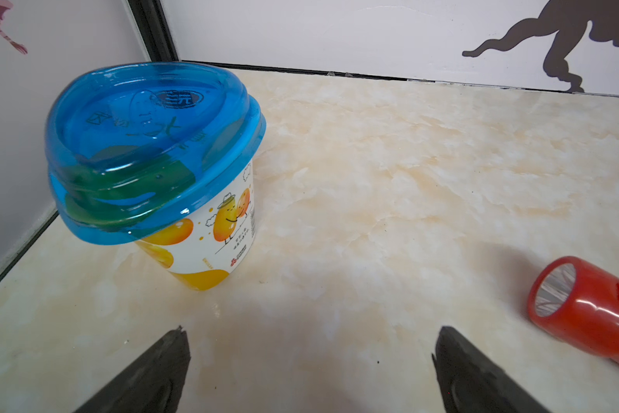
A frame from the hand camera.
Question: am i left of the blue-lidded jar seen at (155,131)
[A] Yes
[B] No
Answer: [B] No

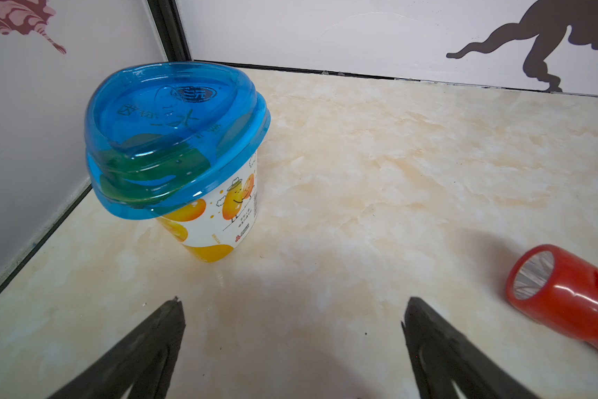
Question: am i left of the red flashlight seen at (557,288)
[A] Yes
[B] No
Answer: [A] Yes

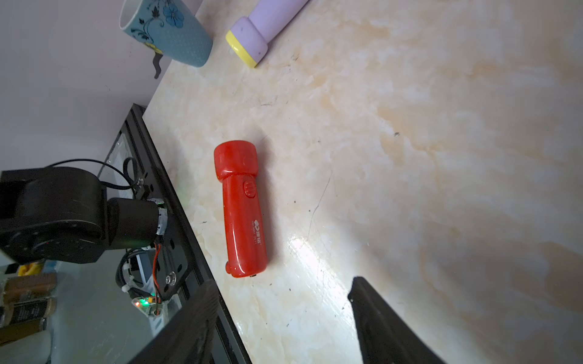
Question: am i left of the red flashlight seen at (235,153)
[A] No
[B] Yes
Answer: [A] No

